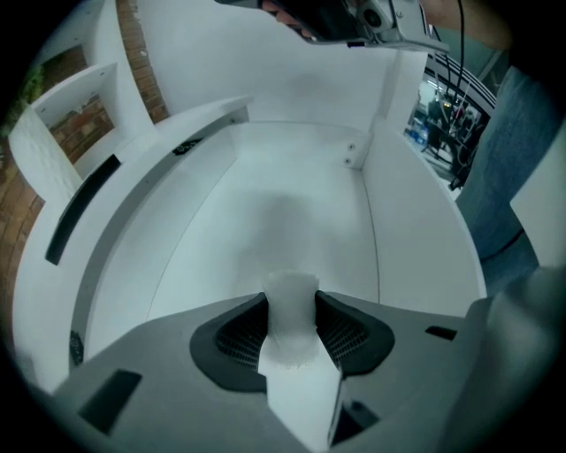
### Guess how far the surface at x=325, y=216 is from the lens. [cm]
20.7 cm or so.

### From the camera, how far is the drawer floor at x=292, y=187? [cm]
23.4 cm, roughly.

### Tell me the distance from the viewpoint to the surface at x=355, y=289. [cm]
Approximately 15.4 cm.

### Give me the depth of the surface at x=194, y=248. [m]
About 0.168 m from the camera.

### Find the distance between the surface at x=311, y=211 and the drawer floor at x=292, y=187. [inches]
My estimate is 2.4 in.

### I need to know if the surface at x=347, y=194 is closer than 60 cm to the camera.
Yep.

